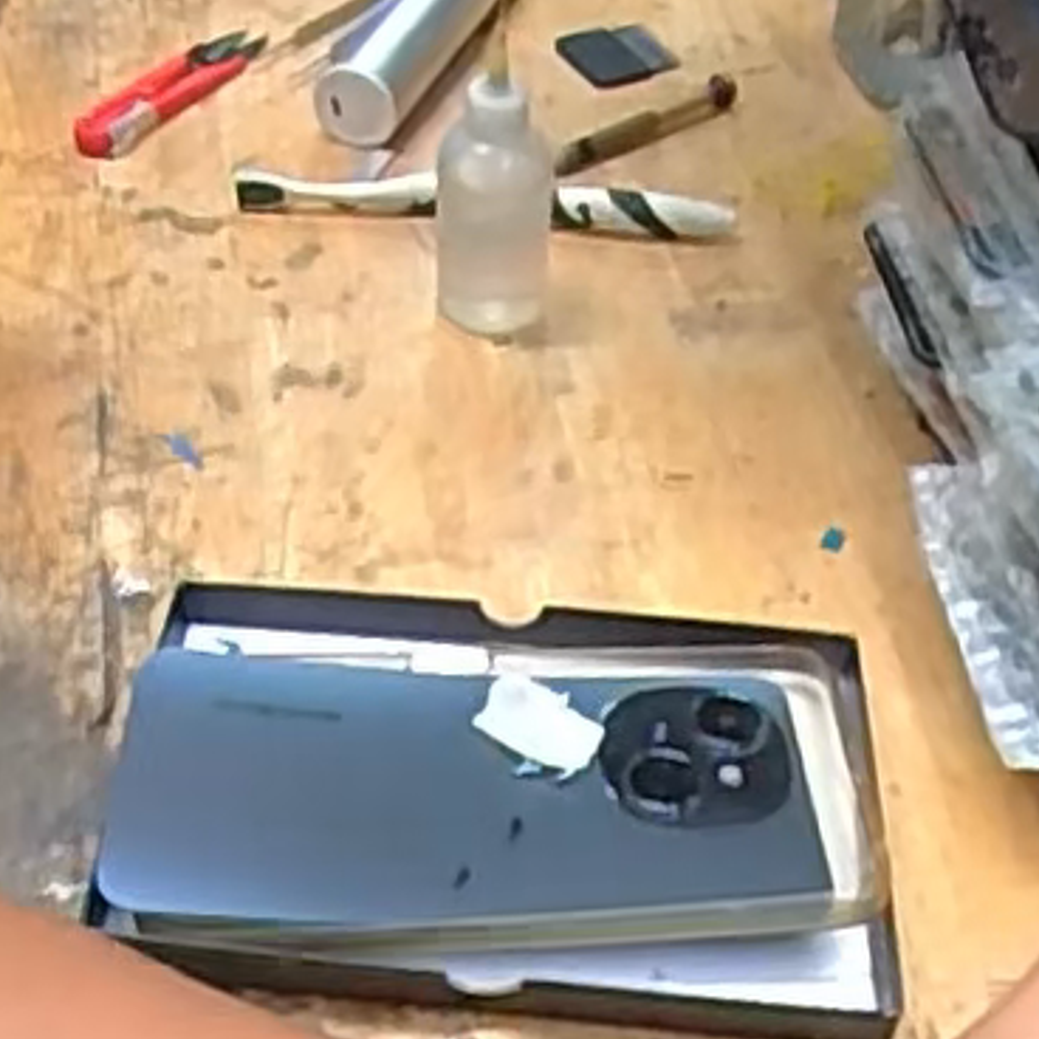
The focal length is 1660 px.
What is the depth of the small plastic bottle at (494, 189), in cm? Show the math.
Edges: (499, 72), (489, 340)
Physical span across the view ≈ 8.7 cm
Span in pixels = sqrt((499 - 489)^2 + (340 - 72)^2) = 268 px
Depth = focal length * physical span / span in pixels = 1660 * 8.7 / 268 = 53.9 cm
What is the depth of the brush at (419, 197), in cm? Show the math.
Edges: (232, 184), (736, 220)
Physical span across the view ≈ 18.1 cm
Span in pixels = sqrt((736 - 232)^2 + (220 - 184)^2) = 505 px
Depth = focal length * physical span / span in pixels = 1660 * 18.1 / 505 = 59.5 cm
